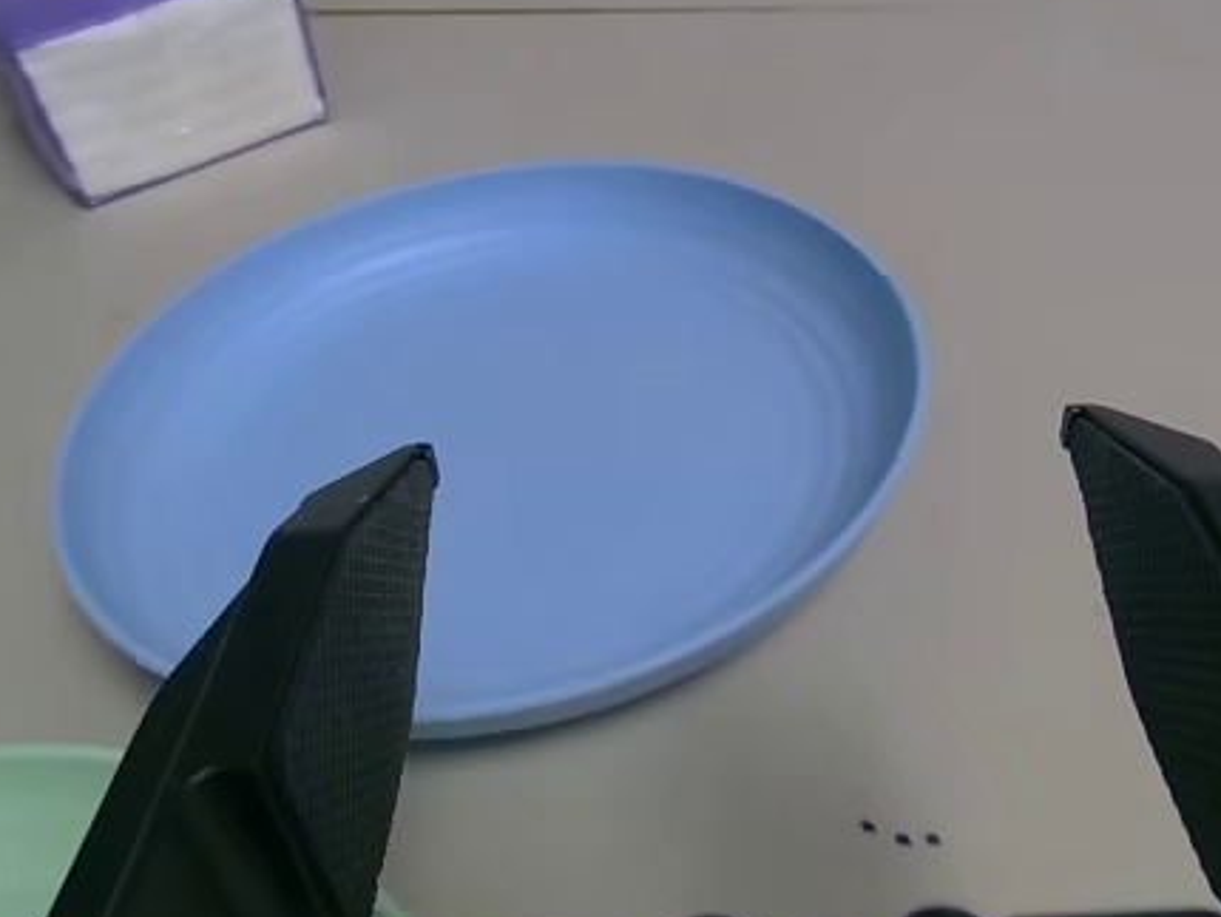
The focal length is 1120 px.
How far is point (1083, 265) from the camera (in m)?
0.312
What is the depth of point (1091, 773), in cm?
20.3
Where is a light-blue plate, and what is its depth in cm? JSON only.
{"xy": [495, 441], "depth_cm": 27.5}
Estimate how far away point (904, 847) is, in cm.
19.4
